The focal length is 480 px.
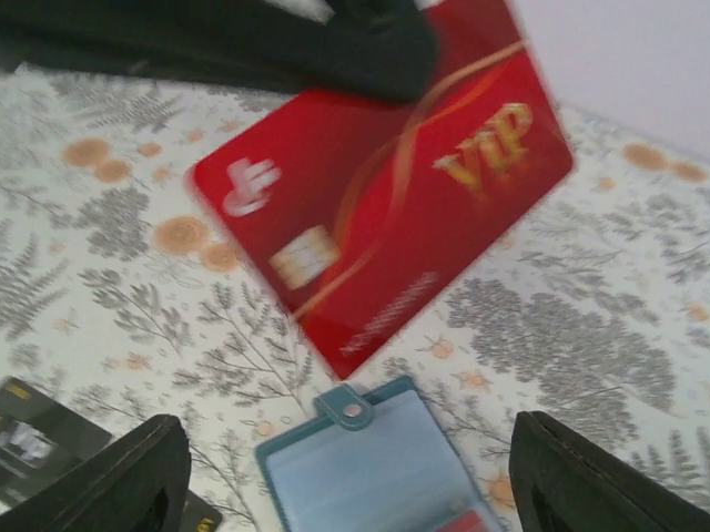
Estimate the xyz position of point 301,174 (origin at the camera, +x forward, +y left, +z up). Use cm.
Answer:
(8.7, 1.0, 1.7)

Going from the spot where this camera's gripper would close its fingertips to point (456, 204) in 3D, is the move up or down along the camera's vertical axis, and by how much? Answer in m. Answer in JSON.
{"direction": "up", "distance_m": 0.048}

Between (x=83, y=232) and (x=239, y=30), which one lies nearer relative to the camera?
(x=239, y=30)

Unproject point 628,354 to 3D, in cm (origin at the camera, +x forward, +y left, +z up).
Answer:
(33.0, -18.9, -6.1)

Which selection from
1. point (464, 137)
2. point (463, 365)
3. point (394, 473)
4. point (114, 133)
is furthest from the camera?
point (114, 133)

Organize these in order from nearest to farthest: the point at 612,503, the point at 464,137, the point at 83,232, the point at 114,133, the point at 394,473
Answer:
the point at 612,503
the point at 464,137
the point at 394,473
the point at 83,232
the point at 114,133

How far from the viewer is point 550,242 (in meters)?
0.394

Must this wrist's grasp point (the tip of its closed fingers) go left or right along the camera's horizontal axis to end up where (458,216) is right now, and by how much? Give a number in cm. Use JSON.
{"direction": "right", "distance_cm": 2.3}

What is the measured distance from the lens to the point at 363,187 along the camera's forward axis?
3.66 inches

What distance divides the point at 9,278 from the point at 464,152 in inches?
14.04

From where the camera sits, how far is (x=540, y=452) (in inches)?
3.39

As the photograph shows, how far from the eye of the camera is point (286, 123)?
0.277 feet

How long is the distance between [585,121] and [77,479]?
1.833 ft

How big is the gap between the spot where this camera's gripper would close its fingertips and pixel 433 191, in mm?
53

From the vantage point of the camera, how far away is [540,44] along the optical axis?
0.497 m

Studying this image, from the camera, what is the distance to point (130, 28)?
0.071 m

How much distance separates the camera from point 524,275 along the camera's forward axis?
369 mm

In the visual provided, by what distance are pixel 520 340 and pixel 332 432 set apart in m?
0.148

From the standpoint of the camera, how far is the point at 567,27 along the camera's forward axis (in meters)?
0.471

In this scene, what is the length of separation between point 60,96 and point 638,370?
0.570m

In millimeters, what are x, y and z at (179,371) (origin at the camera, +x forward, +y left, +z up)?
(299, 112, -67)

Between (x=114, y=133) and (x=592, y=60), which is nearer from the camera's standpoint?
(x=114, y=133)

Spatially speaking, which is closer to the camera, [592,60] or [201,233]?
[201,233]

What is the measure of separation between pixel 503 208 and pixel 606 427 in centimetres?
24.8

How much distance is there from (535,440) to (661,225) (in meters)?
0.405

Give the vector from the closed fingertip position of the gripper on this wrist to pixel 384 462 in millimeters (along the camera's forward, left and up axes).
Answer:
(165, -16, -73)

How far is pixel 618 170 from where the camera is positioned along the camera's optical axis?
0.460 meters
